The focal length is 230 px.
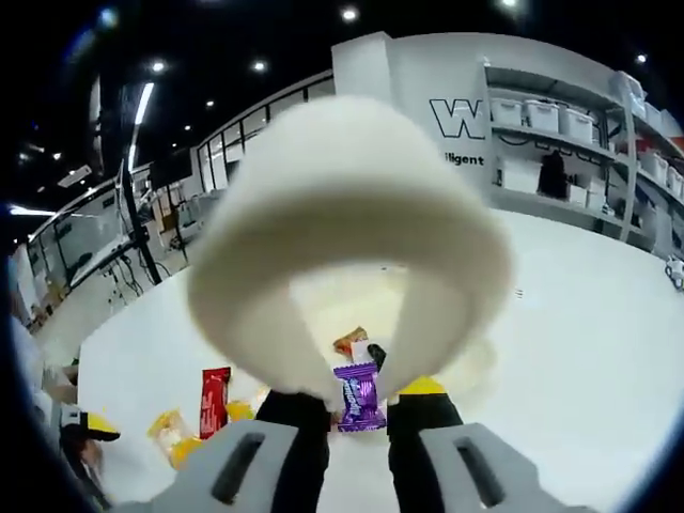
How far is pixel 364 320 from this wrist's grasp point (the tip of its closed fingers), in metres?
0.14

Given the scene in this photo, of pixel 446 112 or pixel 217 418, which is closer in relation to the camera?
pixel 217 418

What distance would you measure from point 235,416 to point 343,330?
6.03 inches

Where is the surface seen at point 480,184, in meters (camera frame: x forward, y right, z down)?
(1.998, 1.329, -0.870)

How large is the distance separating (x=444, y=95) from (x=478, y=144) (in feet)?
2.12

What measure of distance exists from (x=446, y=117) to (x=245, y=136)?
3.90 metres

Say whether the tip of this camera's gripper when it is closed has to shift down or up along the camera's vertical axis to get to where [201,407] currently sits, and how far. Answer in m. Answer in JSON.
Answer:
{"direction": "down", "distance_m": 0.080}

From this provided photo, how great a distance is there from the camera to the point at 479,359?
176 millimetres

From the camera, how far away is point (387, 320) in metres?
0.27

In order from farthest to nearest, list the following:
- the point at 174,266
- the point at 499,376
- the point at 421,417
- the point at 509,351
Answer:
the point at 174,266 > the point at 509,351 > the point at 499,376 > the point at 421,417

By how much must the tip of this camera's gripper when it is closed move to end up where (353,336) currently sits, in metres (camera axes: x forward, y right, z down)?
(0.105, -0.012, 0.018)

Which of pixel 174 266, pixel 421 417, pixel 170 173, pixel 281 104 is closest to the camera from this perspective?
pixel 421 417

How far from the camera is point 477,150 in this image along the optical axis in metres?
1.85

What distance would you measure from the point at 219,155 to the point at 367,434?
5.94 m

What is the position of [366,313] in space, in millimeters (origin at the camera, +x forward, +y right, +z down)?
(279, 15, 59)

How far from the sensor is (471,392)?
0.17 m

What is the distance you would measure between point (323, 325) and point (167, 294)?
1.340 feet

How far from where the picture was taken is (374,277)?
34.0cm

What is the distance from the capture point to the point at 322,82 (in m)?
2.56

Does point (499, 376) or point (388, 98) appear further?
point (388, 98)

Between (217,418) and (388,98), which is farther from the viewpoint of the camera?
(388,98)

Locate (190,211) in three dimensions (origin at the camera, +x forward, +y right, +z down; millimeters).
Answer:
(3553, -3269, -1118)

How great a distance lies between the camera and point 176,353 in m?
0.23

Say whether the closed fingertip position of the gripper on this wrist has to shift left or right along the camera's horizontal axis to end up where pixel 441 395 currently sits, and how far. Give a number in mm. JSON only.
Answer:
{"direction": "right", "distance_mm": 24}

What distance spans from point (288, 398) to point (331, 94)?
142.72 inches

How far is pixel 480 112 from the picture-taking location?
5.350 ft

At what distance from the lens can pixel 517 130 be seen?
1.19 meters
